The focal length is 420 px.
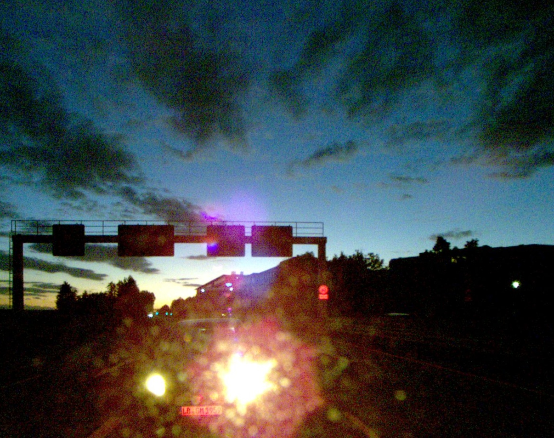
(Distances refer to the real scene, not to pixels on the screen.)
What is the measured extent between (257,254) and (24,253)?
16.5 meters

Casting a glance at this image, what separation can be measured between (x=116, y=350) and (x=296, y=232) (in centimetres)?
1519

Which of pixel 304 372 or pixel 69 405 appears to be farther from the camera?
pixel 304 372

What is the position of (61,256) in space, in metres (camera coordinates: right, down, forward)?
(-15.24, 2.41, 28.66)

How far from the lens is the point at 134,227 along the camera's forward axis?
2909cm

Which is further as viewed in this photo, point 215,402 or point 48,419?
point 48,419

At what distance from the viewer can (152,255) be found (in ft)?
97.2

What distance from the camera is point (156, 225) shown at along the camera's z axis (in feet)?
98.7

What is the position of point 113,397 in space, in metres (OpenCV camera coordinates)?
(-3.40, 3.62, 7.93)

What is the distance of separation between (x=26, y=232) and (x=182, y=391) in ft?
92.7

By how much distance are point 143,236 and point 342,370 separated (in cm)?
2118

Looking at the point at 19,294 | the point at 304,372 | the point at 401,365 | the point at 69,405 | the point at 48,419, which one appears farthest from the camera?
the point at 19,294

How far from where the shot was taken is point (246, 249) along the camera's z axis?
101 ft

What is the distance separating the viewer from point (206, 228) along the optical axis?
29641 mm

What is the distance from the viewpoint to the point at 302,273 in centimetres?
7217

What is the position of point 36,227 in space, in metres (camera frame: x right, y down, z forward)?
(-16.51, 0.36, 28.05)

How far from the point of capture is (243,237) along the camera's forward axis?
1177 inches

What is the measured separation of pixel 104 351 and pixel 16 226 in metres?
13.5

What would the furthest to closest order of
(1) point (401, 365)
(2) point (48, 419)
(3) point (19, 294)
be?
(3) point (19, 294) > (1) point (401, 365) > (2) point (48, 419)

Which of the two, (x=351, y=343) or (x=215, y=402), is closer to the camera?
(x=215, y=402)

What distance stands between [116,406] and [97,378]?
12.8 ft

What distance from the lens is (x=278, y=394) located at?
8074 millimetres

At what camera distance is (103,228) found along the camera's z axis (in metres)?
28.7
